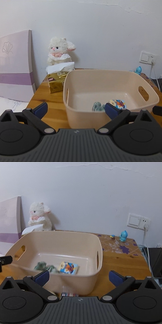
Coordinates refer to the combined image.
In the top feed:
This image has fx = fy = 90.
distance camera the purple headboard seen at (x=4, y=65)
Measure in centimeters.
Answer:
About 52.9 centimeters.
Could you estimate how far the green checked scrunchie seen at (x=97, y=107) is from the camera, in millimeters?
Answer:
About 296 millimeters.
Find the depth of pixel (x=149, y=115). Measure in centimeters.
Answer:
About 7.4 centimeters.
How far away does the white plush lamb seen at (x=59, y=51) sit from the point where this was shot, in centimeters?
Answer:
About 47.4 centimeters.
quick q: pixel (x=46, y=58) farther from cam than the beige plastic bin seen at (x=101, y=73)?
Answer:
Yes.
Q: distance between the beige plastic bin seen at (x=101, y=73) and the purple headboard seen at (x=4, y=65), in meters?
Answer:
About 0.697 meters.
